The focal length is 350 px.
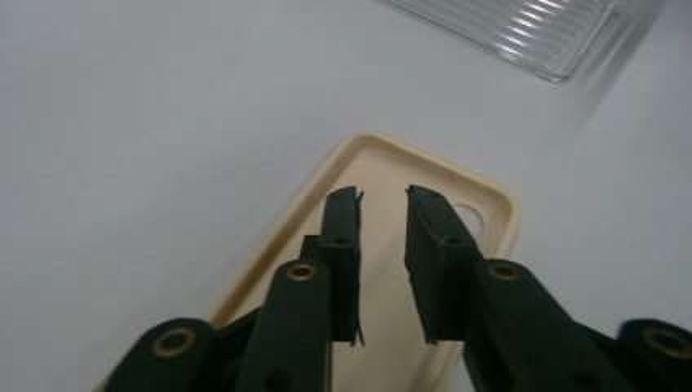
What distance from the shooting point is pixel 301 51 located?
0.677 feet

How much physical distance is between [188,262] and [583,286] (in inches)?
5.99

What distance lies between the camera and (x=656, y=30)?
21.3 centimetres

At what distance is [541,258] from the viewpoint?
13.8cm

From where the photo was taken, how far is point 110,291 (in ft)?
0.436

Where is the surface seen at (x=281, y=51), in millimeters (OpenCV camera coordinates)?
(-37, -84, 206)

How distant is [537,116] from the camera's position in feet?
0.583

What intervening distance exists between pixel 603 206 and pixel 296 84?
157mm

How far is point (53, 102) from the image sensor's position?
18.6cm

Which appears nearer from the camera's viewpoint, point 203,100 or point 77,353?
point 77,353

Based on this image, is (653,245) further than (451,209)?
Yes

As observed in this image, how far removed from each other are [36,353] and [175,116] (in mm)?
113

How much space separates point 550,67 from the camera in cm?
19.3

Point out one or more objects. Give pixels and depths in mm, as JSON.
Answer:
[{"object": "case", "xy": [392, 169], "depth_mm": 161}]

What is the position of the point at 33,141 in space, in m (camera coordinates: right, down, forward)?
(-0.153, -0.026, 0.172)

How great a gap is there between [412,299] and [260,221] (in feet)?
0.225

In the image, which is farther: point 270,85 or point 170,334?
point 270,85

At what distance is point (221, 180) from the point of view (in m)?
0.159
